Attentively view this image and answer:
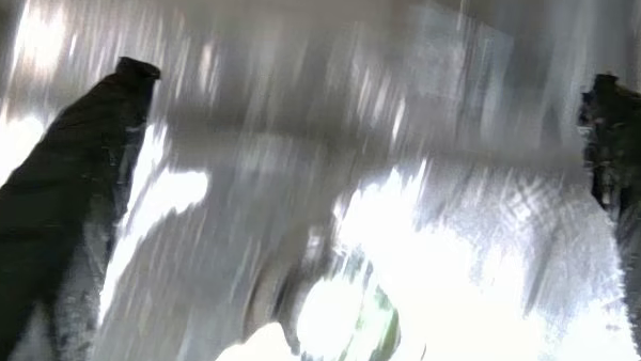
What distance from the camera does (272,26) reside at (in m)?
0.243

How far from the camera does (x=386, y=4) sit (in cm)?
24.5

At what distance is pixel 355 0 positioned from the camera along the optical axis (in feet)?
0.803

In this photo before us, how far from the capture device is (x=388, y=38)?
0.246m

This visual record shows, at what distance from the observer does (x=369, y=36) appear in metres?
0.245

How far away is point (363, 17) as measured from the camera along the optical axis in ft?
0.804

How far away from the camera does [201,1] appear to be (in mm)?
240

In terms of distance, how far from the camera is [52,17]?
0.247 m
